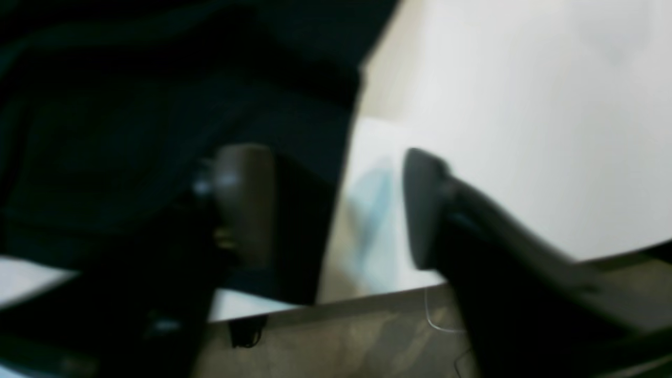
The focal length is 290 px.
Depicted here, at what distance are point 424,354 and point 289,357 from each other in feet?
1.570

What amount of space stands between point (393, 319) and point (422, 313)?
0.106 m

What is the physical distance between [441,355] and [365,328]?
318 mm

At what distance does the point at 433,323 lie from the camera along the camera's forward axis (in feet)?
3.310

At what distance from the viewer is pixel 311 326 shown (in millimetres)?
948

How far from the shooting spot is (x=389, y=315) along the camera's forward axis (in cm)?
97.9

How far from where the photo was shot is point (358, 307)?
95.8 cm

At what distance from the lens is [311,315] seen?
37.05 inches

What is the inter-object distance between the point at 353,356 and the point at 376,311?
0.613ft

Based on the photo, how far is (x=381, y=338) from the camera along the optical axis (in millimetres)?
994

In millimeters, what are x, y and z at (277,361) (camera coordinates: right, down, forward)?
(-200, 573, 956)

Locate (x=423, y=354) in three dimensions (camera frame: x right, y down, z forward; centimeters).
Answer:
(31.1, 59.0, 102.9)

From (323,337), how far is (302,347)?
0.079m

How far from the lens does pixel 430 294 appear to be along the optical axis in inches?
38.67

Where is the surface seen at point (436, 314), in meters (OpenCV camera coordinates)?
(0.344, 0.435, 1.002)

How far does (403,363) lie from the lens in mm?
1026

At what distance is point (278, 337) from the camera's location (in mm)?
940
